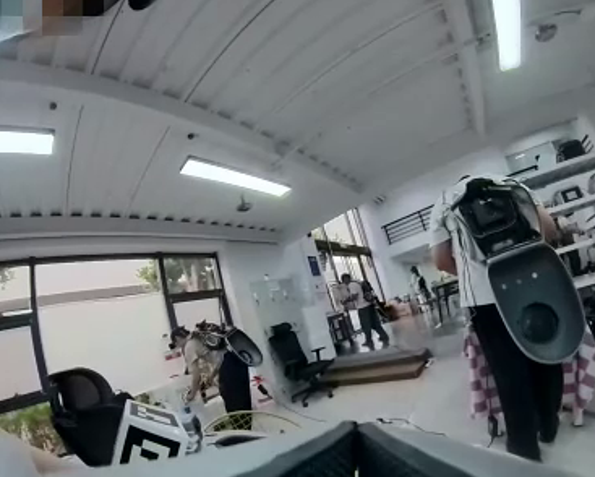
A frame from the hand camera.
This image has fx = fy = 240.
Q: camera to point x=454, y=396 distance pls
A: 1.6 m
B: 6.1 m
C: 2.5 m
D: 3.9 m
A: A: 1.6 m
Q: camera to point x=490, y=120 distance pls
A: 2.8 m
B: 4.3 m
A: A: 2.8 m
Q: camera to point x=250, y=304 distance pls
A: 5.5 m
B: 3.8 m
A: B: 3.8 m
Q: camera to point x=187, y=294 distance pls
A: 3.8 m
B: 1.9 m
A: A: 3.8 m
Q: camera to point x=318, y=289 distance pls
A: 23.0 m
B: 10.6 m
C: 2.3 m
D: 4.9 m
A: D: 4.9 m
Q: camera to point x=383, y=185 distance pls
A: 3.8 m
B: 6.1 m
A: A: 3.8 m
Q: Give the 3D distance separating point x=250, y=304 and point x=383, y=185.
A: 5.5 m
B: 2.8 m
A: B: 2.8 m
